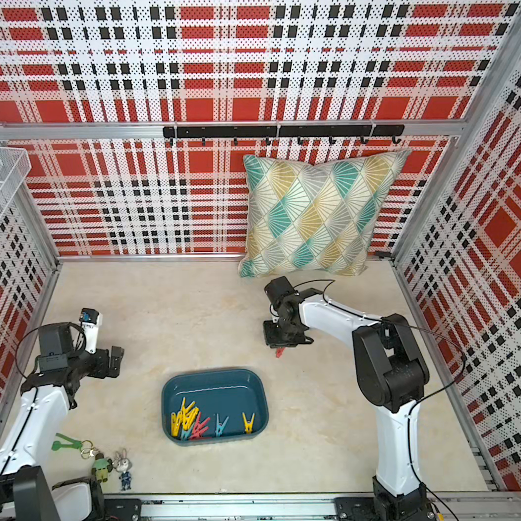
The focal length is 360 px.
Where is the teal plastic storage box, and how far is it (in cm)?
(242, 390), 93.3 cm
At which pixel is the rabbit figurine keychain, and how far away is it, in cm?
(123, 465), 79.8 cm
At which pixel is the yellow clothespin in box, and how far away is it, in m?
(185, 418), 0.867 m
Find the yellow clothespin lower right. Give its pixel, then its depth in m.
(248, 425), 0.866 m
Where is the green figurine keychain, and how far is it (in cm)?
(103, 465), 80.7 cm
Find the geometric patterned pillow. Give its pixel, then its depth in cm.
(319, 217), 95.6 cm
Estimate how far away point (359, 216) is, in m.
0.981
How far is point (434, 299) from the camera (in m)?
1.087
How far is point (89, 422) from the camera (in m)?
0.895
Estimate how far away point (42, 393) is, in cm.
57.1
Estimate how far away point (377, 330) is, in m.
0.600
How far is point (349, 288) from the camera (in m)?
0.775
